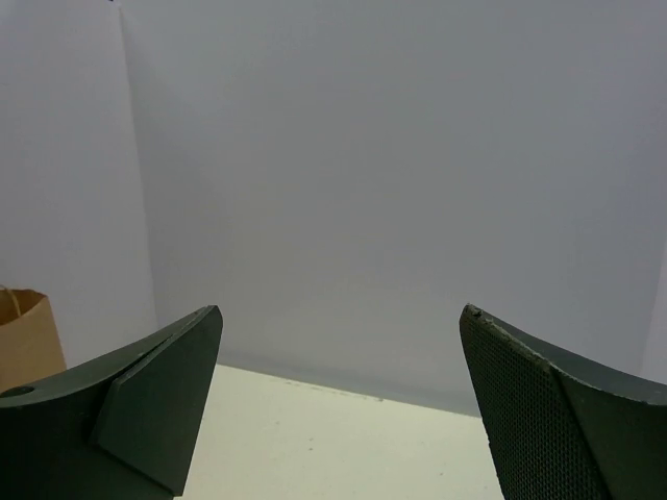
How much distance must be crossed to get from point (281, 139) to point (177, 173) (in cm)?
31.9

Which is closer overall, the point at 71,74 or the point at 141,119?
the point at 71,74

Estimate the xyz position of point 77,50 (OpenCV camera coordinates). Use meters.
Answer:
(-0.588, -0.459, 0.901)

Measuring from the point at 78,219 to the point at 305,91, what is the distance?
0.60 meters

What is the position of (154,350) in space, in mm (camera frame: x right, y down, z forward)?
(-46, 23, 100)

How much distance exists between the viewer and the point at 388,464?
75.4 cm

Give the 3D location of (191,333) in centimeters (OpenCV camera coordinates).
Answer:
(-4.4, 2.3, 12.1)

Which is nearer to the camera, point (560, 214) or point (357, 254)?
point (560, 214)

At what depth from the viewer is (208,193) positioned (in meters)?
1.04

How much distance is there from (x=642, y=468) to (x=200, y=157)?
3.538ft

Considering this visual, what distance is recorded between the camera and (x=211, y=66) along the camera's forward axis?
951mm

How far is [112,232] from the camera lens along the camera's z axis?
103.7 cm

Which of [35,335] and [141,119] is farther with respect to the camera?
[141,119]

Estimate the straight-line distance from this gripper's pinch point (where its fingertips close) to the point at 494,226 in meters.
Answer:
0.74

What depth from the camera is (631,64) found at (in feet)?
2.24

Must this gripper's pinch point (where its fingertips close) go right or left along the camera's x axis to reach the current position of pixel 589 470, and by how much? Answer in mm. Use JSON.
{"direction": "right", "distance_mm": 46}

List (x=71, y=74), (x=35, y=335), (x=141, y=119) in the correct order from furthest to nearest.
(x=141, y=119), (x=71, y=74), (x=35, y=335)

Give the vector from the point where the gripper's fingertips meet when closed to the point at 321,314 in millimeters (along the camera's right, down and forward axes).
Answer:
(-49, 123, 860)

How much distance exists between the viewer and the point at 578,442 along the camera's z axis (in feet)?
0.25

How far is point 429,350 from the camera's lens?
0.93 meters

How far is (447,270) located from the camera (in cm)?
87.6

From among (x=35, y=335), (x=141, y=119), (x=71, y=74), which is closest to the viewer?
(x=35, y=335)

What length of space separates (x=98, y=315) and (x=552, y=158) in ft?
3.58

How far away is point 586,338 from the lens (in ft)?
2.66

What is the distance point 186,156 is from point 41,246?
38.0 centimetres

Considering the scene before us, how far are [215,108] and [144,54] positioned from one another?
0.24m

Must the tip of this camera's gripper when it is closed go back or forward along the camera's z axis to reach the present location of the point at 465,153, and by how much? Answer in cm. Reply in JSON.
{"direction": "forward", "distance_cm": 65.8}
